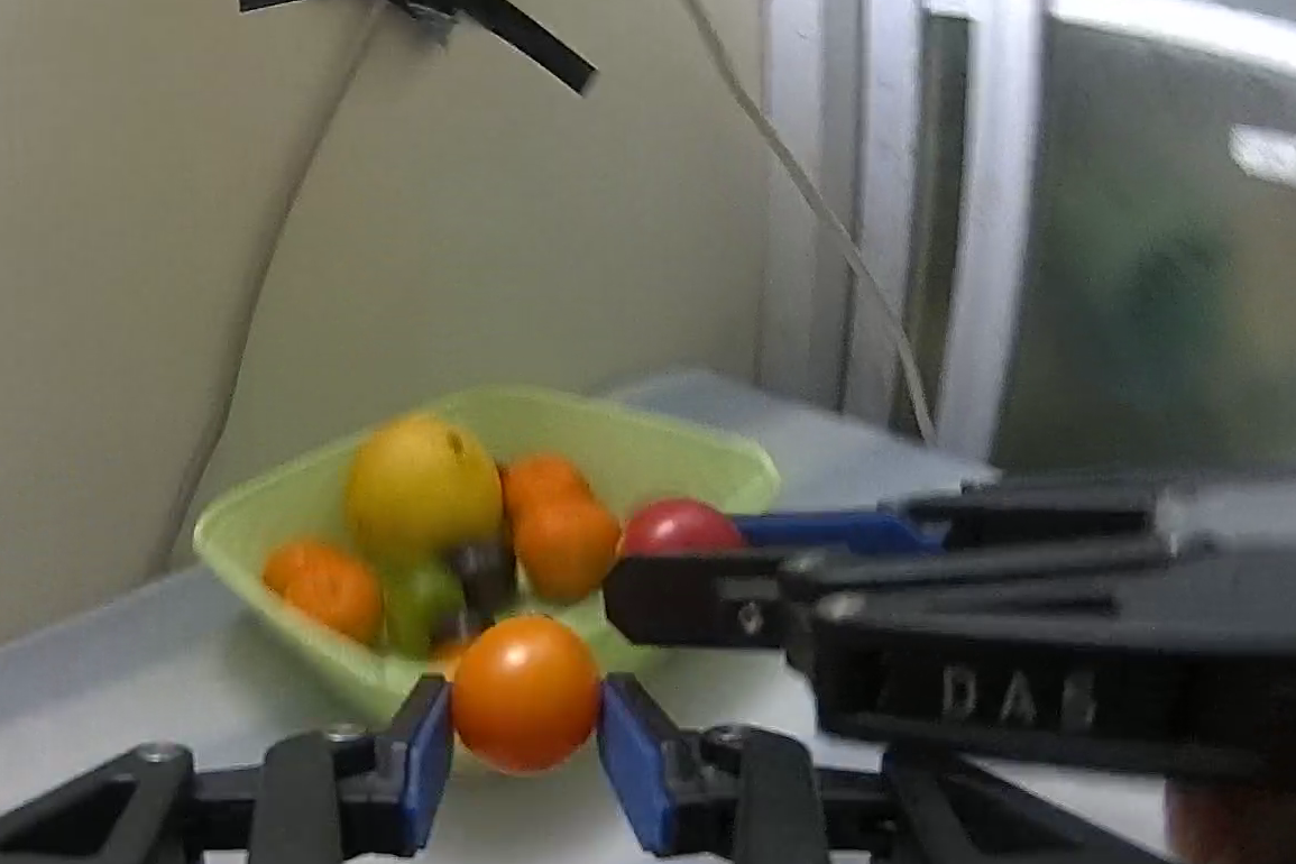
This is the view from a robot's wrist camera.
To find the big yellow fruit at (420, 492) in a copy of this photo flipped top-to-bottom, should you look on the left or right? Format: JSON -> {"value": "left"}
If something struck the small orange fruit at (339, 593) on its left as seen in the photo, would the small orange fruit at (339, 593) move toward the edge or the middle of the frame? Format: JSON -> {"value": "the middle"}
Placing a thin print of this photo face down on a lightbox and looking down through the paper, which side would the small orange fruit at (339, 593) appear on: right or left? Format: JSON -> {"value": "right"}
